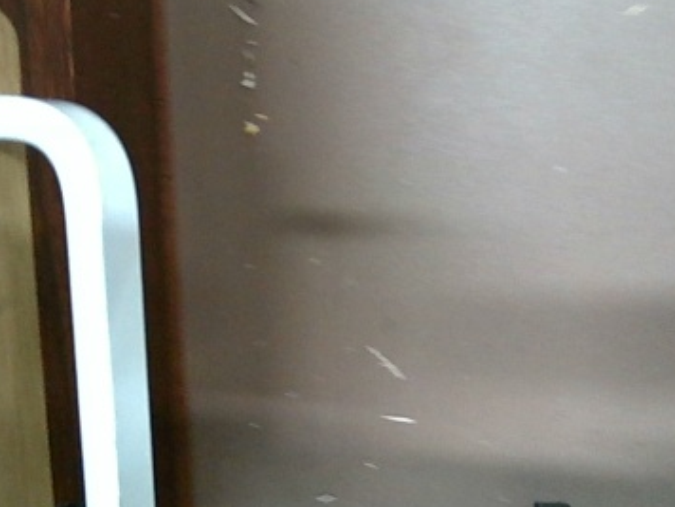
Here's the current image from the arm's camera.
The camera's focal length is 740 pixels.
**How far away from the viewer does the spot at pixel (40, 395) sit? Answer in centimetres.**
16.8 centimeters

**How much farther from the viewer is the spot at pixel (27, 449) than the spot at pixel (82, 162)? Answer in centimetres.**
3.3 centimeters

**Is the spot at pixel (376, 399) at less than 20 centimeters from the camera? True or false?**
False

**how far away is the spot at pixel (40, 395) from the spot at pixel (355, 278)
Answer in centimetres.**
13.6 centimeters

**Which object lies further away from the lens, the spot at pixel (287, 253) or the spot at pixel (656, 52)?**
The spot at pixel (287, 253)

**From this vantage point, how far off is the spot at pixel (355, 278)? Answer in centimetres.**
28.0 centimeters

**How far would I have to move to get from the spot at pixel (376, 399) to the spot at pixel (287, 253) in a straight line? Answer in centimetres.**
6.6 centimeters

